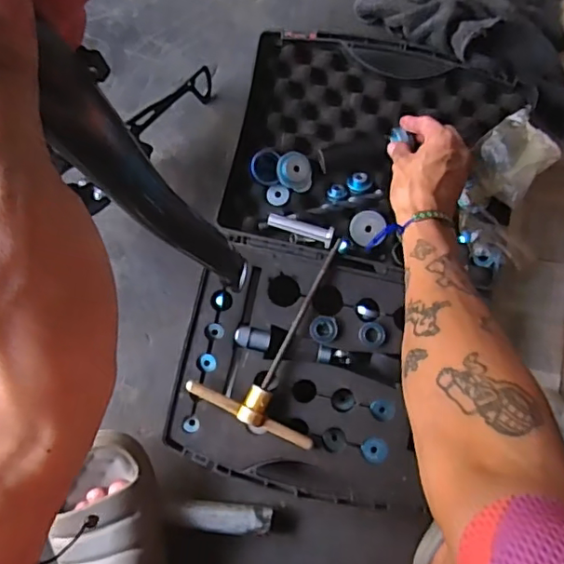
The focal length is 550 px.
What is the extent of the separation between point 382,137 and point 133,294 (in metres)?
0.350

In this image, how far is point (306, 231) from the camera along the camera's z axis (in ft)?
2.091

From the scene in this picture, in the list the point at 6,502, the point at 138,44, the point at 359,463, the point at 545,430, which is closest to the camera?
the point at 6,502

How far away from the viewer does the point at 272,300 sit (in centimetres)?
63.9

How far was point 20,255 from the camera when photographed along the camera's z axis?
0.140 m

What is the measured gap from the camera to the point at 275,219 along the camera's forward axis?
0.640m

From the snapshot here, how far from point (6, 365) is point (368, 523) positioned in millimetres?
601

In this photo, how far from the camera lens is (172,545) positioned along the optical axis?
0.647m

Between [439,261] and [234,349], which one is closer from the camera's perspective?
[439,261]

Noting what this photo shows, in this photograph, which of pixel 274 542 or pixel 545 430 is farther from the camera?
pixel 274 542

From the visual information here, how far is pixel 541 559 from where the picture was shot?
247 mm

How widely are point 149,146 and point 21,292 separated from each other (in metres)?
0.573

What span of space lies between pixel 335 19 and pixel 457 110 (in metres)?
0.195

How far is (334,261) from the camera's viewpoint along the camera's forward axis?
633 millimetres

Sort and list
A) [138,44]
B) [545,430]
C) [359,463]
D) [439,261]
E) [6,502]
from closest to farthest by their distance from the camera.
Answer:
[6,502]
[545,430]
[439,261]
[359,463]
[138,44]

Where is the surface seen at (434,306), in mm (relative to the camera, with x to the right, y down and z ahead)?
(115, 19, 419)

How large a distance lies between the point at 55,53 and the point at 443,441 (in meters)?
0.293

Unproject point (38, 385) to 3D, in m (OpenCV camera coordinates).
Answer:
(-0.067, 0.029, 0.153)

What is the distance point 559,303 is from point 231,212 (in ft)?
1.358

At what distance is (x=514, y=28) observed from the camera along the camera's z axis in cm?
63.3

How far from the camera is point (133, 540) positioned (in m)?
0.583

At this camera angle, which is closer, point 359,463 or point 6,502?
point 6,502

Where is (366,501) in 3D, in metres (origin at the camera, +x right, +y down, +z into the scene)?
(0.095, 0.247, 0.622)
